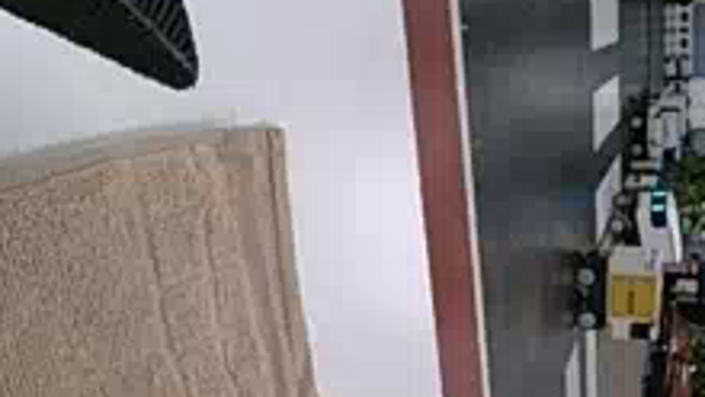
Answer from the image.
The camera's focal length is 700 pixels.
Input: Estimate the distance between the camera and the spot at (120, 88). Give it in centimeters.
Output: 29.8
Input: Compare the depth of the spot at (245, 1) and the spot at (482, 24). Which is farther?
Output: spot at (482, 24)
Input: Which is further off, the spot at (238, 40) or the spot at (514, 318)?
Output: spot at (514, 318)
Input: What's the distance to the spot at (299, 113) from the camera position, in centimeters?
Output: 40.9
Input: how far away is the spot at (238, 107) from the spot at (482, 24)
Give it in centimeters.
Output: 317.2
Input: I want to know how far the spot at (238, 107) is from the camera. Give it in centimeters.
Output: 36.2
